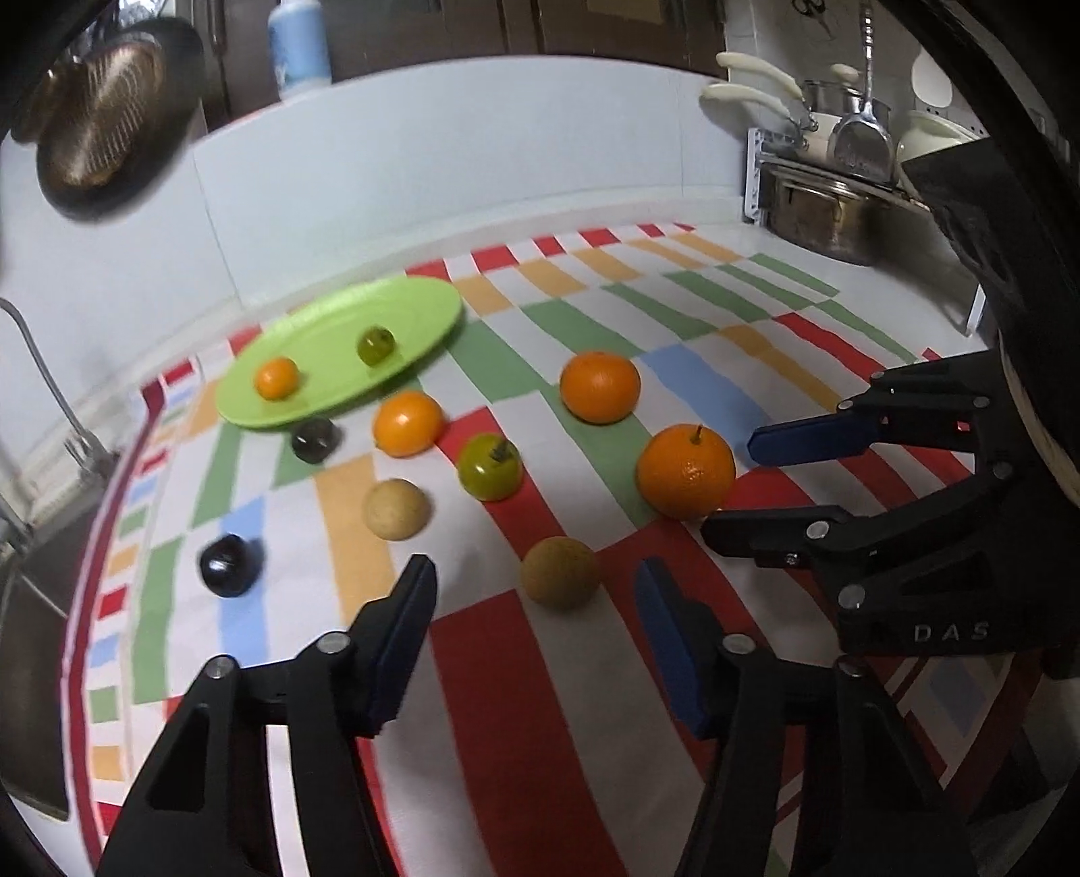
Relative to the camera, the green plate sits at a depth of 0.329 metres.
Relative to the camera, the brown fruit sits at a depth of 0.134 metres.
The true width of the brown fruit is 0.028 metres.
